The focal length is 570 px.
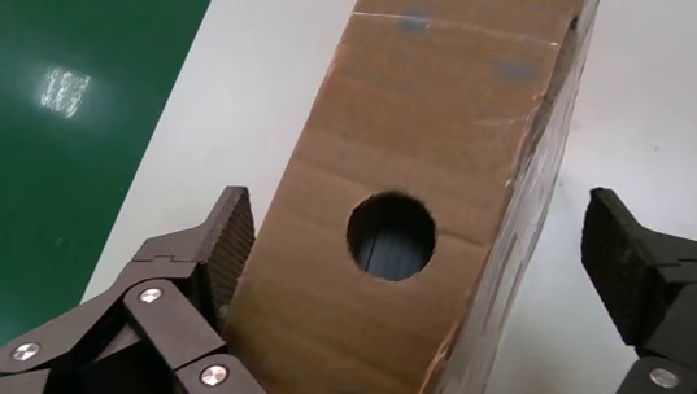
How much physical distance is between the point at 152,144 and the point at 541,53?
1.084 ft

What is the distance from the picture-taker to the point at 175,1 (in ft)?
1.36

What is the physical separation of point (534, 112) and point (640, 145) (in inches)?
9.93

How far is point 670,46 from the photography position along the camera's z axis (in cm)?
34.0

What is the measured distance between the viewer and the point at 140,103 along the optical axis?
40.9 centimetres

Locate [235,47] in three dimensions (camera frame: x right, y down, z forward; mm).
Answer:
(-79, -105, 400)

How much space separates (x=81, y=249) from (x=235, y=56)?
0.17m

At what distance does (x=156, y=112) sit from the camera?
406 millimetres

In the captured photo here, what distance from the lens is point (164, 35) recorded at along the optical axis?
0.41 m

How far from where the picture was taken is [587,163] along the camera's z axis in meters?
0.34

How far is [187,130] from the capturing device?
0.40 meters

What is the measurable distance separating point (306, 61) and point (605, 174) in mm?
208

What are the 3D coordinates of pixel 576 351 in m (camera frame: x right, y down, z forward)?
(0.134, 0.091, 0.324)

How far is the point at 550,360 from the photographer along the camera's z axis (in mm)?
326
